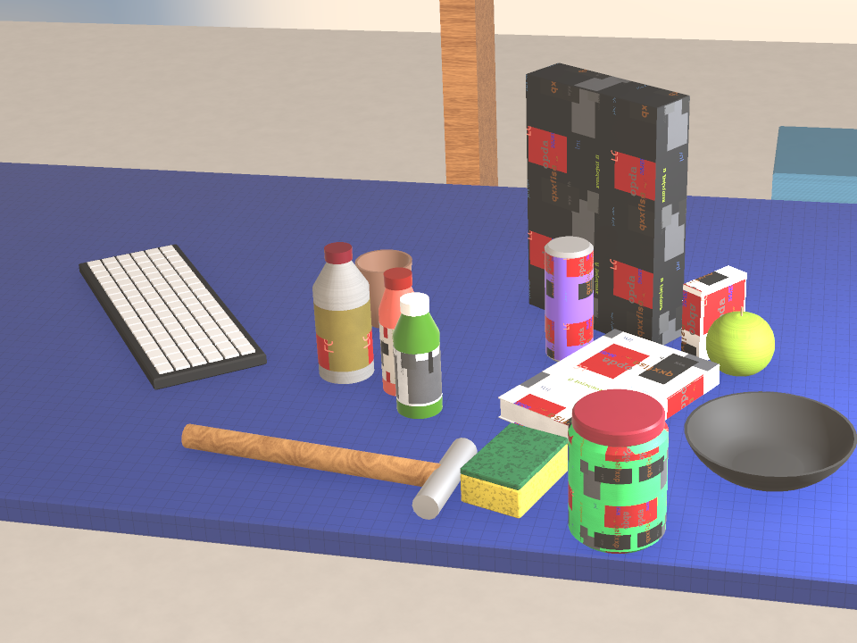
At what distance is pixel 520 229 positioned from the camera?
2123 millimetres

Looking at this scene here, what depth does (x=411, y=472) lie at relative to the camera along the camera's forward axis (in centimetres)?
154.7

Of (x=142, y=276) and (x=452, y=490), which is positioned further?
(x=142, y=276)

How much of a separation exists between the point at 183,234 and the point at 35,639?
103.9 centimetres

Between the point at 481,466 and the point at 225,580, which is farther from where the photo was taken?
the point at 225,580

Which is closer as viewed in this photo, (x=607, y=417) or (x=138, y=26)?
(x=607, y=417)

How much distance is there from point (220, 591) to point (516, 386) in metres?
1.379

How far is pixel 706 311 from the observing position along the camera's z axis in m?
1.740

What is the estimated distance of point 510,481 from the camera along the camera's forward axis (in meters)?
1.491

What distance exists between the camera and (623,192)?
1744 mm

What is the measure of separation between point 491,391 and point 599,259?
20.6cm

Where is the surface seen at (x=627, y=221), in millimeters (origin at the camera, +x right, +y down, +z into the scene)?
(217, -110, 1754)

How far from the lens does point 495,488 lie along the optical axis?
150.1cm

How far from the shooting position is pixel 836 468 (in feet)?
4.897

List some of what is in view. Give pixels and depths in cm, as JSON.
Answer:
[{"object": "hammer", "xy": [344, 462], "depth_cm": 157.0}, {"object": "can", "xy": [568, 296], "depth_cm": 173.6}]

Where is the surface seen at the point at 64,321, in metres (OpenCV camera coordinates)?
(-0.437, -0.001, 1.929)

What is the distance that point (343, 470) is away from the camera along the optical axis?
157.4cm

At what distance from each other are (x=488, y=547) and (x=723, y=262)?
68.4 centimetres
